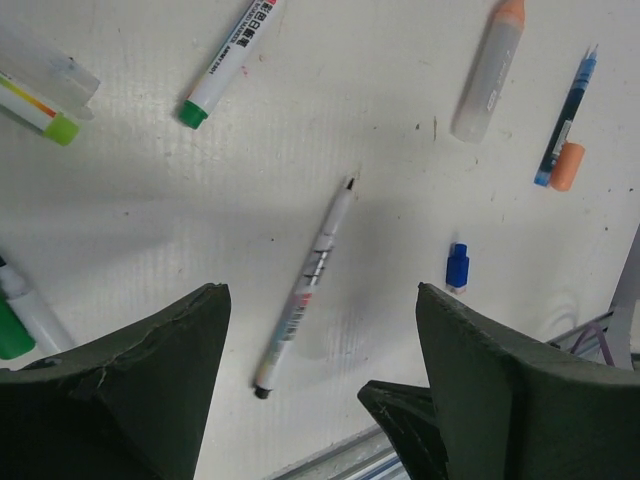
Input: Distance from the end of the fingers to the orange cap at pixel column 572, row 155, please. Tell me briefly.
Output: I'd put it at 30.6 cm.
Input: Tell me the sideways distance I'd have to cover to line up with the green pen cap at pixel column 192, row 115. Tell me briefly.
Output: My estimate is 5.2 cm to the left.
Input: L/R offset to the blue pen at pixel column 543, row 177 from the tips? Tell me briefly.
Output: It comes to 19.4 cm to the right.
Input: Along the gripper's pointing direction, how far is the fingertip plane from the green pen cap at pixel column 192, row 115? Tell me briefly.
Output: Roughly 5.7 cm.
Input: How far in front of the end effector tip, along its axis, is the blue pen at pixel column 543, row 177? Tell me briefly.
Output: Estimated 18.5 cm.
